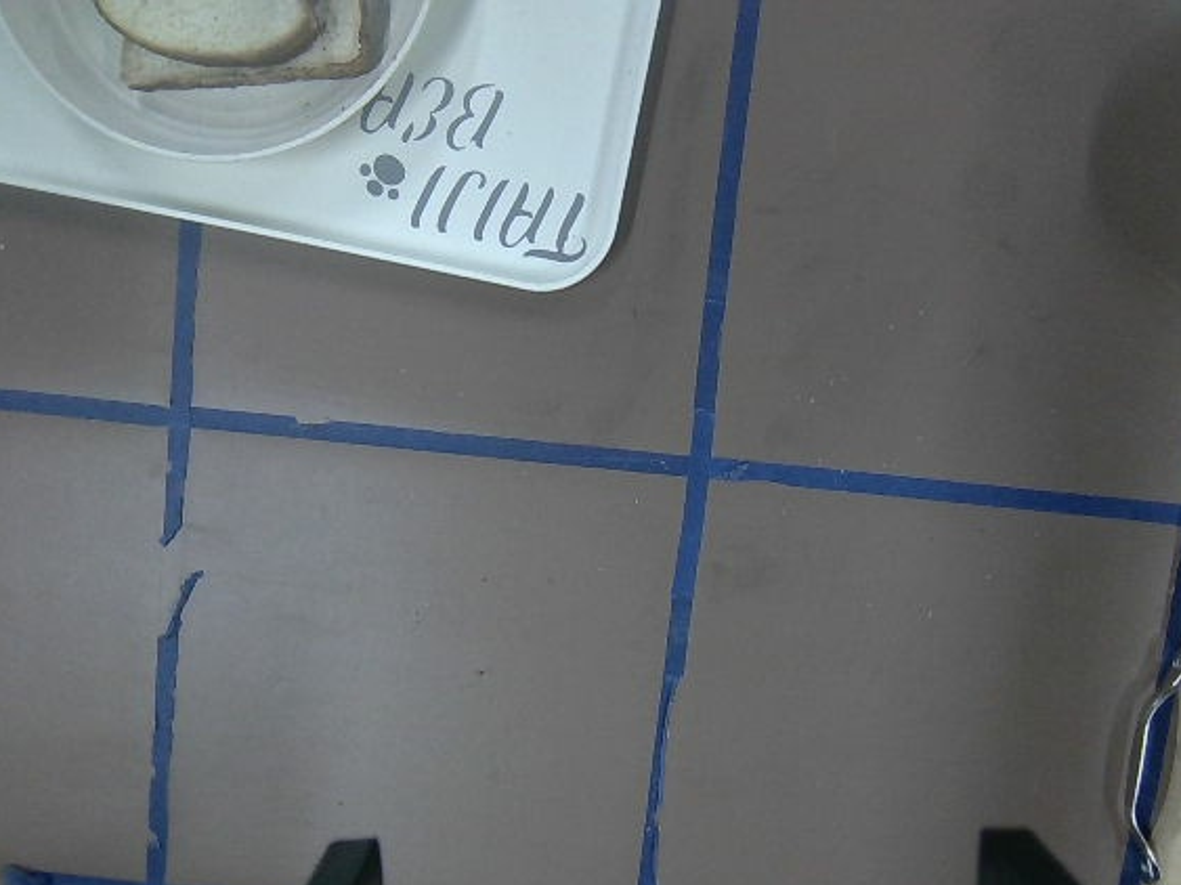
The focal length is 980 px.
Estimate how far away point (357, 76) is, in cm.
43.6
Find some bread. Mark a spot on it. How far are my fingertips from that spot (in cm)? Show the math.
Where the fingertips would meet: pixel (673, 854), depth ≈ 16.0 cm
Bread: pixel (170, 36), depth ≈ 40.7 cm
Forward = object depth - fingertip depth = 40.7 - 16.0 = 24.7 cm
Right of the fingertips ≈ -19.2 cm
Down from the fingertips ≈ -25.3 cm
Distance = √(forward² + right² + down²) = √(24.7² + (-19.2)² + (-25.3)²) = 40.2 cm
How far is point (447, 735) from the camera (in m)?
0.475
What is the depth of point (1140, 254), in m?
0.447
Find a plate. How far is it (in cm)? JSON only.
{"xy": [68, 42], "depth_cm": 43.9}
